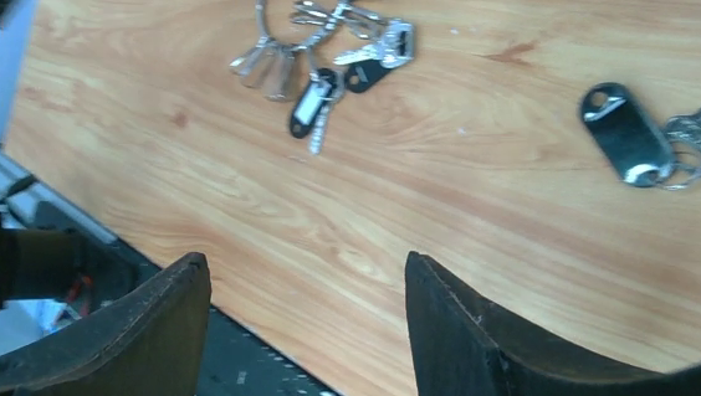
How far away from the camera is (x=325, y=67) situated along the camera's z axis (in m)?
0.333

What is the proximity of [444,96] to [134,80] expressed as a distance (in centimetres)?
30.4

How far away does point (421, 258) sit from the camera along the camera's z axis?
14.0 cm

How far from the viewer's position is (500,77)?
0.270 m

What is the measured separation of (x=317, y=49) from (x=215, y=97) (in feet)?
0.323

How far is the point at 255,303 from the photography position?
35.0 centimetres

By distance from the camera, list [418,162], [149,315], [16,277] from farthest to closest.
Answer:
1. [16,277]
2. [418,162]
3. [149,315]

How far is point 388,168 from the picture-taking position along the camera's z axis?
0.302m

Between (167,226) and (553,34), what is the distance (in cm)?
30.4

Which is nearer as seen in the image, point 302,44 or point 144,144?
point 302,44

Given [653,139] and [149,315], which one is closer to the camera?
[149,315]

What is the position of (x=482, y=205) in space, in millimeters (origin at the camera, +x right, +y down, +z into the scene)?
(64, 4, 269)

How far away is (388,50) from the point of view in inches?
11.99

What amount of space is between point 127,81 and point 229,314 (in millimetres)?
246

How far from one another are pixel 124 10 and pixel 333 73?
27.6 centimetres

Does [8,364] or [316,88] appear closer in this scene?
[8,364]

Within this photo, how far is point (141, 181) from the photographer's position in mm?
443

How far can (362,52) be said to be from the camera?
316 millimetres

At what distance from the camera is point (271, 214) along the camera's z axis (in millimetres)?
351

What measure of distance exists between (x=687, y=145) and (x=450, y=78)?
0.367 ft

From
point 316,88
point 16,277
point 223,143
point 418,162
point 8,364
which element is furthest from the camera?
point 16,277

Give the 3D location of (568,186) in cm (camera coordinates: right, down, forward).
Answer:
(9.7, -0.5, 24.7)

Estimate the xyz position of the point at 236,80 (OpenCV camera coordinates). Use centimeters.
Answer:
(-8.3, -8.6, 38.4)
